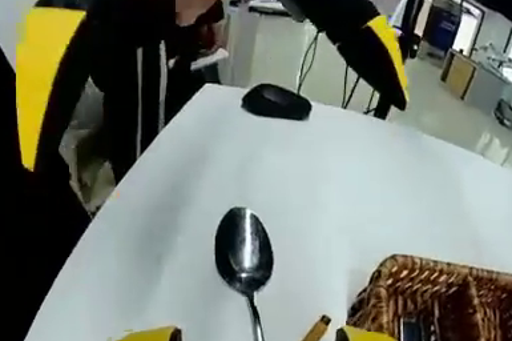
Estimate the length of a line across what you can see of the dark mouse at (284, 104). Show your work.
Physical size ≈ 10.0 cm
Edge pixels: (243, 94), (310, 111)
Size in the image = sqrt((310 - 243)^2 + (111 - 94)^2) = 69 px
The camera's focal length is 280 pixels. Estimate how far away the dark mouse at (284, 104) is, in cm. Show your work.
Distance = focal length * physical size / size in the image = 280 * 10.0 / 69 = 40.6 cm
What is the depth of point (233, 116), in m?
0.372
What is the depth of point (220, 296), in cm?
18.9
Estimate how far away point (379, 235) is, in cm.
25.1
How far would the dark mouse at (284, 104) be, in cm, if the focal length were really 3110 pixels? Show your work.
Distance = focal length * physical size / size in the image = 3110 * 10.0 / 69 = 450.7 cm
